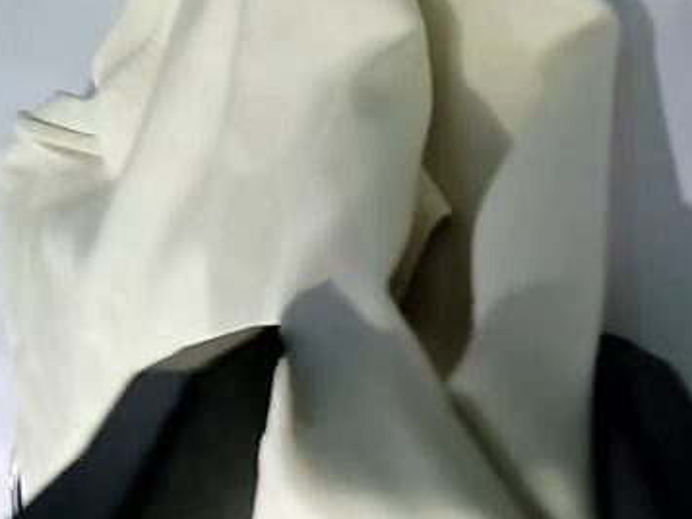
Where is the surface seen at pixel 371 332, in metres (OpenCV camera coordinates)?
(0.004, 0.011, 0.086)

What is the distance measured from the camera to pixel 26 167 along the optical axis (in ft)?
1.16

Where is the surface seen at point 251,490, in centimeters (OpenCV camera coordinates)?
(-1.3, 3.2, 8.0)

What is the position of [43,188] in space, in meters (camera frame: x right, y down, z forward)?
(-0.145, -0.032, 0.330)

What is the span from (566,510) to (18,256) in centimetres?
35.3

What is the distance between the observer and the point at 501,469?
0.224 ft

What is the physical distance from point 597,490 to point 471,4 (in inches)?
3.15

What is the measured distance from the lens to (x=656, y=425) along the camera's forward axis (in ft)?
0.18

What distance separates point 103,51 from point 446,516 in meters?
0.28

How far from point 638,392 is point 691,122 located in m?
0.04

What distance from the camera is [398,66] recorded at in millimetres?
106

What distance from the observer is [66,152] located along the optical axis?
31.6cm

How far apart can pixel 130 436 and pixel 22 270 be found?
0.31 m

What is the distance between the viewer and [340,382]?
88mm

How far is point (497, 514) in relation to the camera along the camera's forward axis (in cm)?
6.5

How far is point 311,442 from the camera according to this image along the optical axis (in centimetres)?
9.1

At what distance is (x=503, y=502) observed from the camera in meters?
0.07

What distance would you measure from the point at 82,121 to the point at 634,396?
29.9cm
